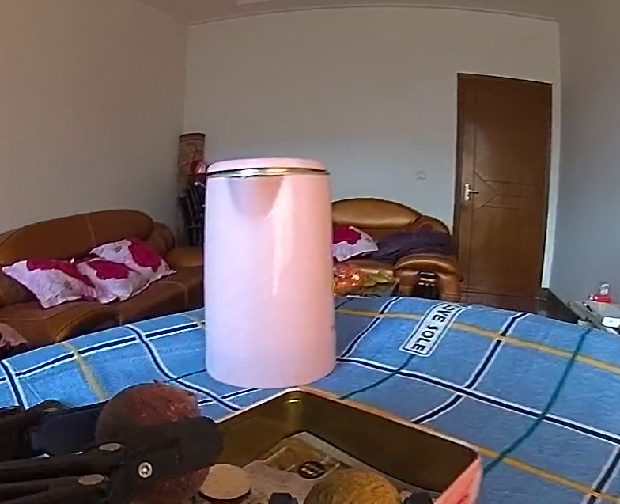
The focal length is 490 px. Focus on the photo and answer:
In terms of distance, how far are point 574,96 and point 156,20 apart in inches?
146.03

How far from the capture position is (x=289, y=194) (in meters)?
0.435

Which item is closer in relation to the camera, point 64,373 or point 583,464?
point 583,464

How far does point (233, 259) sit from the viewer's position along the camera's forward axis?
446 millimetres

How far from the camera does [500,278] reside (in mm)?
4302

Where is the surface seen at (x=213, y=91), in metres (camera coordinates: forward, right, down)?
(4.561, -0.945, -1.617)

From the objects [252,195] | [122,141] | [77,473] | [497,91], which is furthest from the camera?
[497,91]

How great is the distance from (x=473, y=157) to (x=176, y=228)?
276.4 centimetres

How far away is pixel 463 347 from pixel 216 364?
248 mm

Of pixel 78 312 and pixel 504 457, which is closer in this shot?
pixel 504 457

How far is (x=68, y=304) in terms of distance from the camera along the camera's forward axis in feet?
6.894

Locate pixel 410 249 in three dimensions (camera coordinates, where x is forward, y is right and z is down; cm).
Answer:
(362.1, 75.1, -3.0)

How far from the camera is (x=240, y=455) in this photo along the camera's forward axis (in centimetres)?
30.1

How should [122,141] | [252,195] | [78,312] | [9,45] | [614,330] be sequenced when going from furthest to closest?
1. [122,141]
2. [9,45]
3. [78,312]
4. [614,330]
5. [252,195]

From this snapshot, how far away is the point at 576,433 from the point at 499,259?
13.927 feet

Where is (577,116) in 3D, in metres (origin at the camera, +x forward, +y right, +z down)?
(3.453, 2.099, -1.236)

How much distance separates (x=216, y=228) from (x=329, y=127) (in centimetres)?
410.6

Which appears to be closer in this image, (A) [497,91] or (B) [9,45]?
(B) [9,45]

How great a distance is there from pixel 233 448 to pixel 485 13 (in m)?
4.718

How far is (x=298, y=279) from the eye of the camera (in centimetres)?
45.1

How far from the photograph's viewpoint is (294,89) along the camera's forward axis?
4410 millimetres

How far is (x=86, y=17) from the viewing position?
3.224 metres

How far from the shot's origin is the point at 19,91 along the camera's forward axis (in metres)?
2.702
